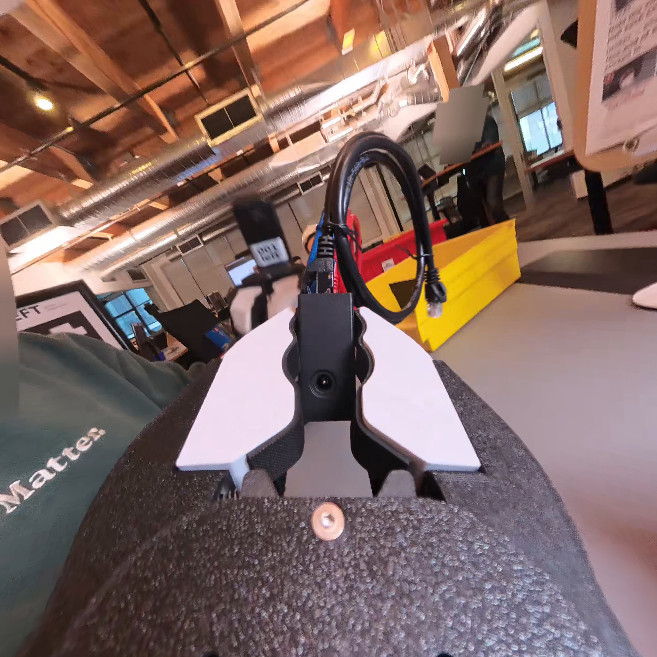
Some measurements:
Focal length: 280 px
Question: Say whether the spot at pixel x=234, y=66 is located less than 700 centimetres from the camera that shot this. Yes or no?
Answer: yes

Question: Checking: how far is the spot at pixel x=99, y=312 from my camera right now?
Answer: It's 72 centimetres away.

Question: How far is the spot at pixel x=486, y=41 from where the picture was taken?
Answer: The depth is 421 centimetres.

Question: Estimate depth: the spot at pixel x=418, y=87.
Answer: Estimated at 433 centimetres.

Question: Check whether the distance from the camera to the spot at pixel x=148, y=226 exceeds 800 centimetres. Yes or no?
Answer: no

